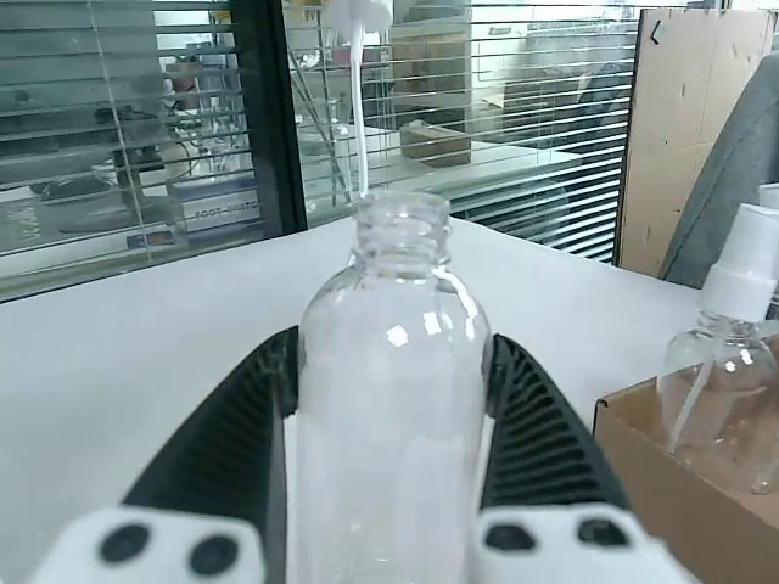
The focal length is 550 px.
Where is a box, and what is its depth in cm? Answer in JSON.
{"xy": [721, 532], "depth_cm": 22.6}
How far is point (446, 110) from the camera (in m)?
0.94
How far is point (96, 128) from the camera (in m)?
0.69
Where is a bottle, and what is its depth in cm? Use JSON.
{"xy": [396, 341], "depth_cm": 11.7}
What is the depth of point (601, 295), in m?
0.53
